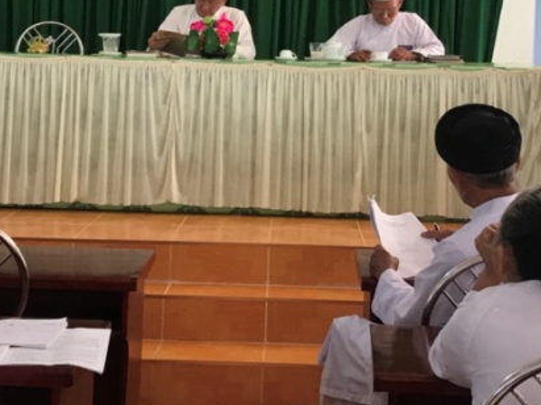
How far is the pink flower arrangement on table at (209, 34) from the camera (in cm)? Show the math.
Endpoints: (187, 37), (238, 37)
True span ≈ 26.6 cm
Span in pixels = 238 - 187 = 51 px
Focal length ≈ 1090 px
Distance from the camera = focal length × true span / span in pixels = 1090 × 26.6 / 51 = 568.5 cm
